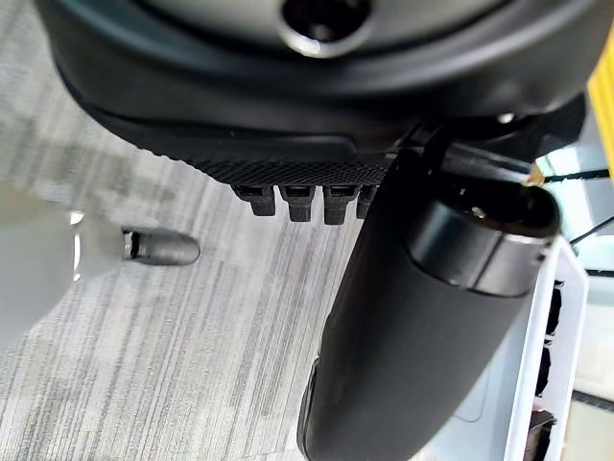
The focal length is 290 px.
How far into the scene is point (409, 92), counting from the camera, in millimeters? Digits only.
47
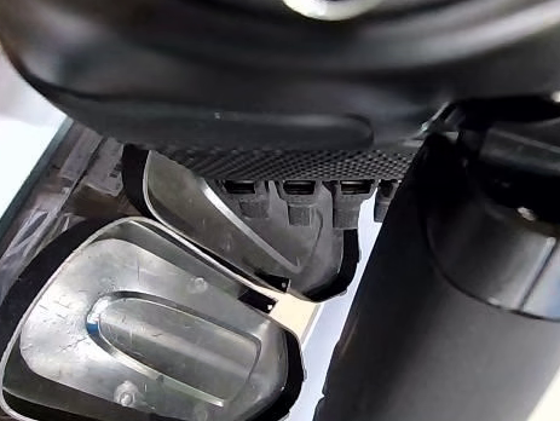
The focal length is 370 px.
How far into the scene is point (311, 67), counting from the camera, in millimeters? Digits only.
51
